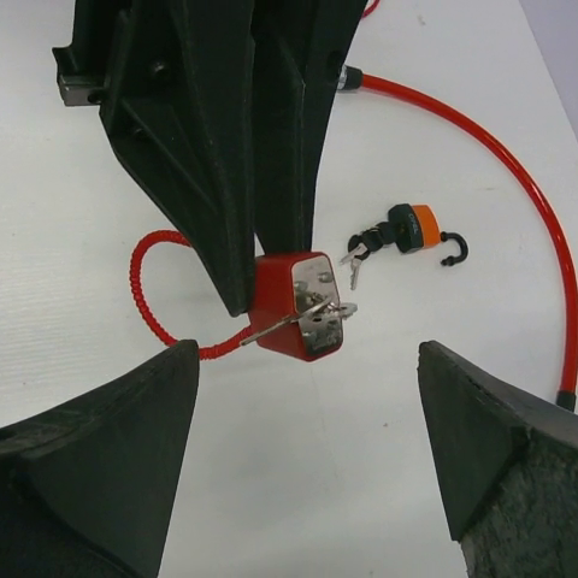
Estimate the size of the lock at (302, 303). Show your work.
Physical span ~ 3.3 cm
Opposite edges: (294, 356), (311, 253)
Apparent span = sqrt((311 - 294)**2 + (356 - 253)**2) = 104 px
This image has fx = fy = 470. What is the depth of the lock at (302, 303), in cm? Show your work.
Distance from the camera = focal length * physical span / apparent span = 470 * 3.3 / 104 = 14.9 cm
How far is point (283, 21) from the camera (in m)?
0.136
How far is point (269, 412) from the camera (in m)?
0.361
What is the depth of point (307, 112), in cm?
14.8
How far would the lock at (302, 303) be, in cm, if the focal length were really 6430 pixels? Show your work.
Distance from the camera = focal length * physical span / apparent span = 6430 * 3.3 / 104 = 204.0 cm
